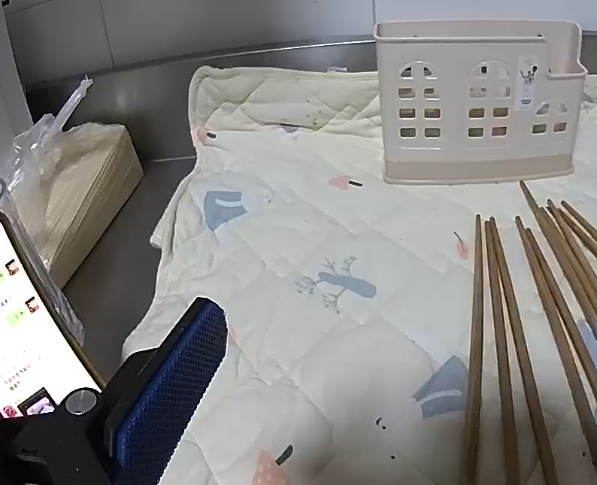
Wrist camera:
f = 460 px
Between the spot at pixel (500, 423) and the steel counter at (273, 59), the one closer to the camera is the spot at pixel (500, 423).
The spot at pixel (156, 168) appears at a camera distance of 547 millimetres.
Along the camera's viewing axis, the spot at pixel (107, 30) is 496 millimetres out.
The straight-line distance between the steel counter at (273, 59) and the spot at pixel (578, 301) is 380 millimetres.
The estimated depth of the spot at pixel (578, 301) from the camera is 276 millimetres.
